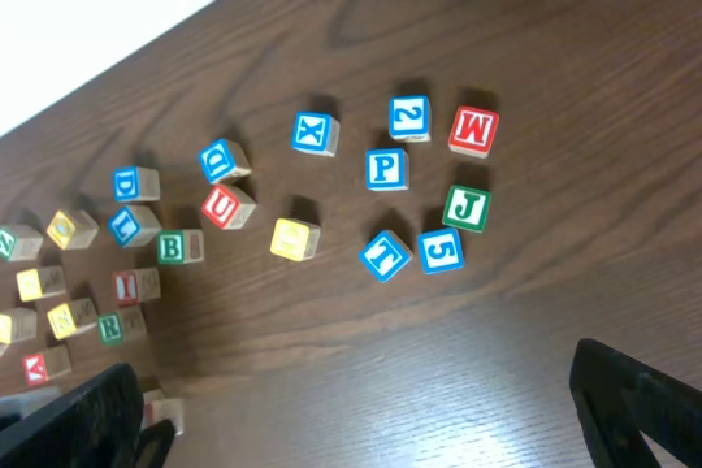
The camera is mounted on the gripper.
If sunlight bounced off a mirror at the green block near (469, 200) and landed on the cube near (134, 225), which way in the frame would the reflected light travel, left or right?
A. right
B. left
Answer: B
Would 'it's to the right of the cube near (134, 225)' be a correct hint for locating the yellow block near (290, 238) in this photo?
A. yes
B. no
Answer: A
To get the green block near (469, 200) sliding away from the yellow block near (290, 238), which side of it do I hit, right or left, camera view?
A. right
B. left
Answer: B
